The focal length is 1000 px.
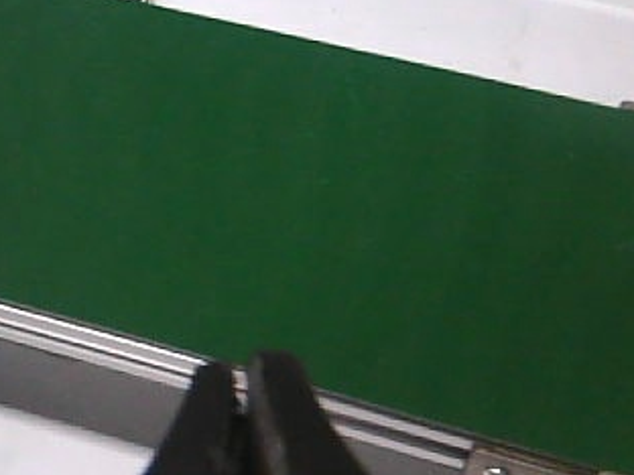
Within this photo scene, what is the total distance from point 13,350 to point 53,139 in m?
0.076

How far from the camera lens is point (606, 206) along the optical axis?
35.1 cm

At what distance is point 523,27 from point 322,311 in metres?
0.253

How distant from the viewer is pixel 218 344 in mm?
305

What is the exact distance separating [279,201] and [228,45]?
0.257 ft

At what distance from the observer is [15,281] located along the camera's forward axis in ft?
1.020

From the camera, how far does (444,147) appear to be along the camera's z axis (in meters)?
0.361

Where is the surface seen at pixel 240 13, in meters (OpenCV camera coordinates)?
(-0.038, -0.113, 0.498)

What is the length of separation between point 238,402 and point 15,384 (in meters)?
0.261

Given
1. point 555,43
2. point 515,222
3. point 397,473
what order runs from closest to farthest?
point 397,473 < point 515,222 < point 555,43

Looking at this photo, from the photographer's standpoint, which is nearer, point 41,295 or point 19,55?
point 41,295

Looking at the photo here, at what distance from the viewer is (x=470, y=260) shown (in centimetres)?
33.2

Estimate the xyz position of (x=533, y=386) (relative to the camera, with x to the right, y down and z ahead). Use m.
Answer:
(0.063, 0.044, 0.307)

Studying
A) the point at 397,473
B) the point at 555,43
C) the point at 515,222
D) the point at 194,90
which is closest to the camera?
the point at 397,473

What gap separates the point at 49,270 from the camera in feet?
1.031

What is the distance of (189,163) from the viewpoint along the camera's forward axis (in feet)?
1.135

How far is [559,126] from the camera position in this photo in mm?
372

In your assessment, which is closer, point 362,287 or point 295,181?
point 362,287

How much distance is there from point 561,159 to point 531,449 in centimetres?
11.4

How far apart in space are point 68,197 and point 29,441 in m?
0.090

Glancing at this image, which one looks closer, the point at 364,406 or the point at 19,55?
the point at 364,406

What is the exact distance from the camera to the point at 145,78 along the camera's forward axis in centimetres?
36.9

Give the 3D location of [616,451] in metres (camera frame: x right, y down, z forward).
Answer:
(0.084, 0.060, 0.296)
